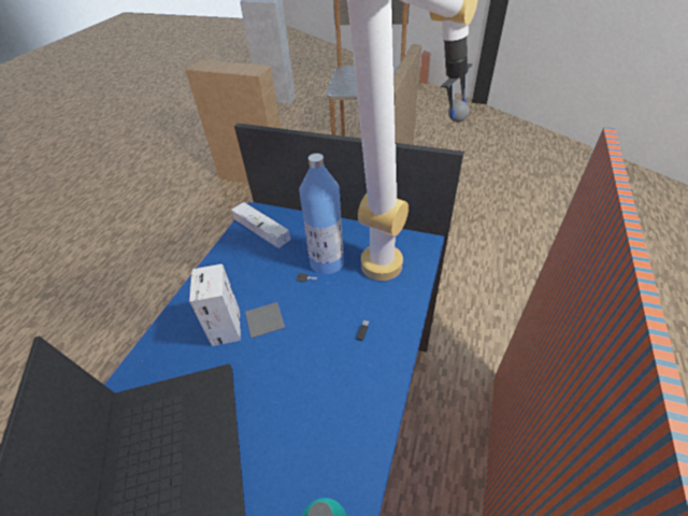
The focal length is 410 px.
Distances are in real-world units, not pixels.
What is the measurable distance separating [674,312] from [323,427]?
5.497 feet

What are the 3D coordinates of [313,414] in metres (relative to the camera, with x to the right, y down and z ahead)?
(-0.059, 0.300, 0.780)

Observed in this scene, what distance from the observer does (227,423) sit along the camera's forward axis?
763 millimetres

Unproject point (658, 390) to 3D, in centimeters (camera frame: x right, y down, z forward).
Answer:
(33.3, 14.1, 43.2)

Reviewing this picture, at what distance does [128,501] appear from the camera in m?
0.68

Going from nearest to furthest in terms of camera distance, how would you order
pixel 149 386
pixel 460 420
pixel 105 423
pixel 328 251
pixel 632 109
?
pixel 105 423
pixel 149 386
pixel 328 251
pixel 460 420
pixel 632 109

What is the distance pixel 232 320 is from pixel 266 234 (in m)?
0.33

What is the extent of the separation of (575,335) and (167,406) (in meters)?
0.77

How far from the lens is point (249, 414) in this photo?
2.577 ft

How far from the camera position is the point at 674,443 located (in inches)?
15.27

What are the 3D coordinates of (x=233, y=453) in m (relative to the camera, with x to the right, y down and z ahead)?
(-0.196, 0.347, 0.725)

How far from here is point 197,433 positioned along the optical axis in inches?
29.60

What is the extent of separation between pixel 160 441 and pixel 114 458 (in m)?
0.08

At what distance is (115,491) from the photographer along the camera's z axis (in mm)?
688

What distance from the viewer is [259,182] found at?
1.25m

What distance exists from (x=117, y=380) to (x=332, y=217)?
1.867 ft

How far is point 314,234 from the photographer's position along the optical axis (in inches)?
37.18

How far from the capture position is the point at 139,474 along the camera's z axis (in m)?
0.71

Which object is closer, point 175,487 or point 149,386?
point 175,487

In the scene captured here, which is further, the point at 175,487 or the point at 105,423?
the point at 105,423

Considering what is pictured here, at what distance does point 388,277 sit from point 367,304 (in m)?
0.09

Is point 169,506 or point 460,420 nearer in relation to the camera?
point 169,506

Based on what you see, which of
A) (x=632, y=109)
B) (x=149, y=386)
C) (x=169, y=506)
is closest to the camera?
(x=169, y=506)
